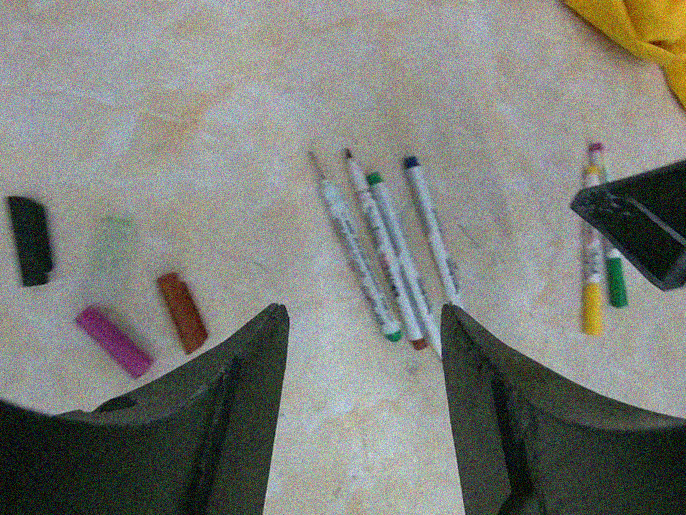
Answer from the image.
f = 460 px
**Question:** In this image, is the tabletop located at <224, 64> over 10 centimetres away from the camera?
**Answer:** yes

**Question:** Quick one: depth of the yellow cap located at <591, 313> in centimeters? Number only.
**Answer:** 36.0

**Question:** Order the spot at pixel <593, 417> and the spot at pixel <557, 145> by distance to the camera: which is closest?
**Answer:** spot at pixel <593, 417>

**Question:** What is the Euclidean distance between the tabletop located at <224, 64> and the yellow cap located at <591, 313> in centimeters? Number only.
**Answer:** 32.4

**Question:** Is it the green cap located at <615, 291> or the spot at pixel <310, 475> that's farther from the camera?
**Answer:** green cap located at <615, 291>

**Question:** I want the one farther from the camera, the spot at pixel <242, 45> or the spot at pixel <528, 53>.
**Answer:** spot at pixel <528, 53>

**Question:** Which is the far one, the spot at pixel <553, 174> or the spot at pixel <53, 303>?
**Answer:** spot at pixel <553, 174>

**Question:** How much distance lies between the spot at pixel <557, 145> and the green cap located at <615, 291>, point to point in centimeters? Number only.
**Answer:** 13.1

